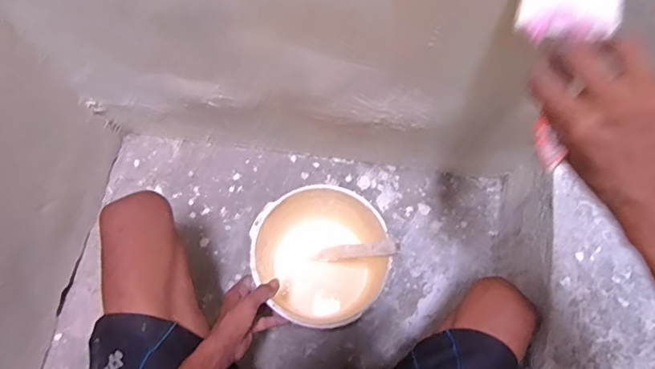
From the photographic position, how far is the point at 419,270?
2.817 feet

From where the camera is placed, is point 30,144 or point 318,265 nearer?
point 30,144

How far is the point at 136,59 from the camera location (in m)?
0.644

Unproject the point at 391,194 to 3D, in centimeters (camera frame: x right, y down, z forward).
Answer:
(12.7, 2.0, 89.7)

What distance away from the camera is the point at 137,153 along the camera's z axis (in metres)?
0.901

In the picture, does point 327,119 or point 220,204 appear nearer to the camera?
point 327,119

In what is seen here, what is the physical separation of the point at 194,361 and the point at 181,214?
0.394 meters

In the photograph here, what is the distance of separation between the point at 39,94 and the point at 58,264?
0.969 ft

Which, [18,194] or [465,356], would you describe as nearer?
[465,356]

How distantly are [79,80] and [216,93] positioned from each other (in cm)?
21.9

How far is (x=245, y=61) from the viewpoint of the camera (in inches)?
23.95

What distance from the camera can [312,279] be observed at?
830 mm

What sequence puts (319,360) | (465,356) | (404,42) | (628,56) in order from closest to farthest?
(628,56)
(404,42)
(465,356)
(319,360)

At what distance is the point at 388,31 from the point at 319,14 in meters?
0.080

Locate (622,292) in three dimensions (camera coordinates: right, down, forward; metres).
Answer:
(0.402, 0.147, 0.617)

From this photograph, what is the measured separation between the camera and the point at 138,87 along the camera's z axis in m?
0.730

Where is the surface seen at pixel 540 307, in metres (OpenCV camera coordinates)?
(0.299, 0.173, 0.634)

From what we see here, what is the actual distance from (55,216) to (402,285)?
24.24 inches

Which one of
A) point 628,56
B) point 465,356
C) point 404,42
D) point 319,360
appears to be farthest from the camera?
point 319,360

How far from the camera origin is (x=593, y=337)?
59.6 cm

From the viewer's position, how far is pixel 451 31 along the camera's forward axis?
493mm

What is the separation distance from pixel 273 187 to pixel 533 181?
0.473 metres

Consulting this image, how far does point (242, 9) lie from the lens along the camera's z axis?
20.26 inches
